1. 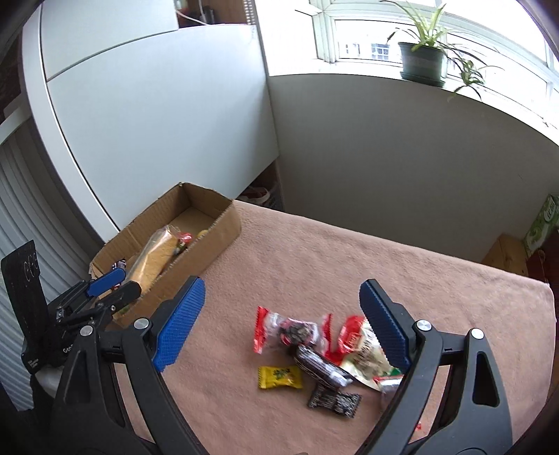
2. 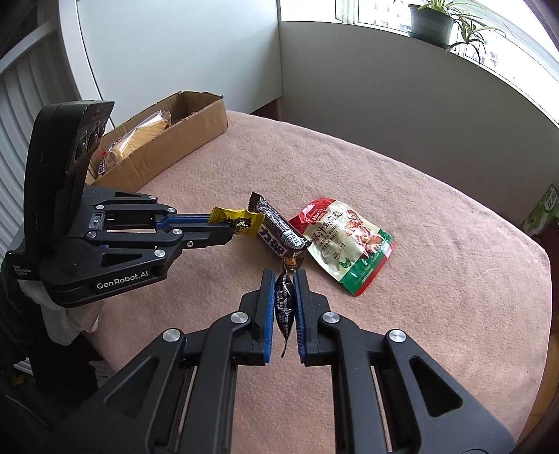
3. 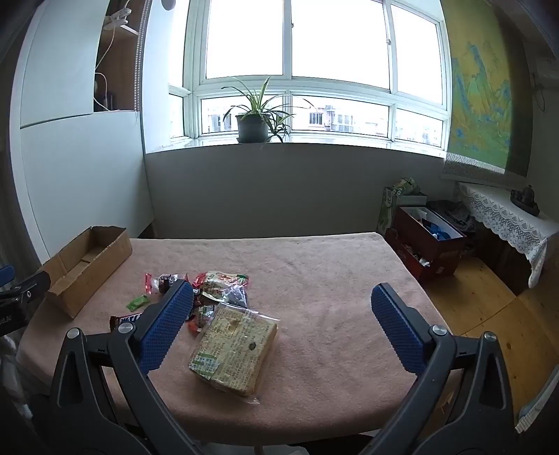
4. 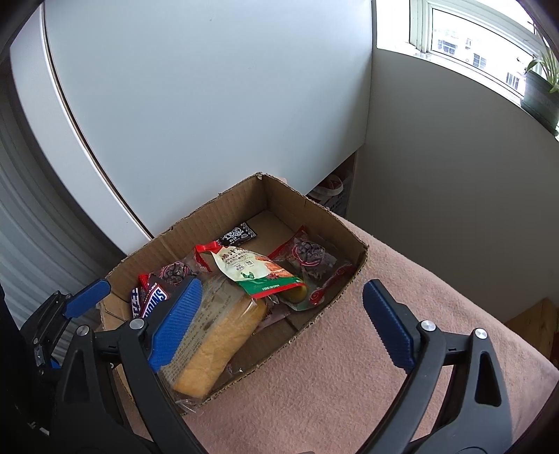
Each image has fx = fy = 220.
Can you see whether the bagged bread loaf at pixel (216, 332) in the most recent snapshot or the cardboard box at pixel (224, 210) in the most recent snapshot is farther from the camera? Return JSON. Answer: {"result": "cardboard box"}
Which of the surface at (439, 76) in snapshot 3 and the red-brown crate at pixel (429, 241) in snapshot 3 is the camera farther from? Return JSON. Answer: {"result": "surface at (439, 76) in snapshot 3"}
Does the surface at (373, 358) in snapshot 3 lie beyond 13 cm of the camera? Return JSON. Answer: {"result": true}
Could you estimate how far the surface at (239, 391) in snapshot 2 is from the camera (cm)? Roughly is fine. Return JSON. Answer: {"result_cm": 13}
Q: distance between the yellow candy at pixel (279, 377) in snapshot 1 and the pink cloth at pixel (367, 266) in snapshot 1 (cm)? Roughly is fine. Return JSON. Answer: {"result_cm": 18}
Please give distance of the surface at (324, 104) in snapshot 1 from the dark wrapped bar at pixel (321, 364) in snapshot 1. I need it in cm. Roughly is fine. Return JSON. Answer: {"result_cm": 67}
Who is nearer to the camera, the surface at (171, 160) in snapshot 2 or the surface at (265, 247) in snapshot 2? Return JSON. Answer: {"result": "surface at (265, 247) in snapshot 2"}
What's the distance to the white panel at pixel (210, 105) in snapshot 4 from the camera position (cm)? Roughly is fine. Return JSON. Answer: {"result_cm": 24}
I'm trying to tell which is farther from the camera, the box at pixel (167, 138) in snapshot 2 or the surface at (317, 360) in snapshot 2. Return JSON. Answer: {"result": "box at pixel (167, 138) in snapshot 2"}
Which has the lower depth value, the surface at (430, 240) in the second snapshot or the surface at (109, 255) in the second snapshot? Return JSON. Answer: {"result": "surface at (109, 255) in the second snapshot"}
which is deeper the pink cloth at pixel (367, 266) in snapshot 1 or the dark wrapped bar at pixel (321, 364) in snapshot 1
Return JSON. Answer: {"result": "pink cloth"}
